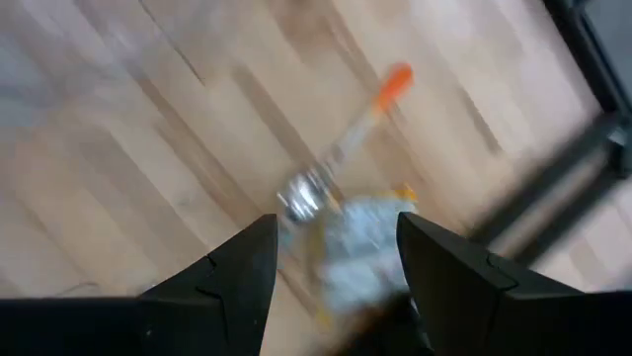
### do the fingertips overshoot the orange-handled spoon at pixel (345,143) when the gripper goes 0.13 m forward? Return a boolean.
false

### Hey, if I nudge the gripper 0.094 m forward, are the fingertips going to end up past the pouch at pixel (360,246)? Return a boolean.
false

### Along the horizontal axis, is the end effector right of the pouch at pixel (360,246)? Return a boolean.
false

### Retreating from the pouch at pixel (360,246): gripper down or up in the image?
up

### Please state whether the pouch at pixel (360,246) is down or up from the orange-handled spoon at pixel (345,143) in the image frame.
down

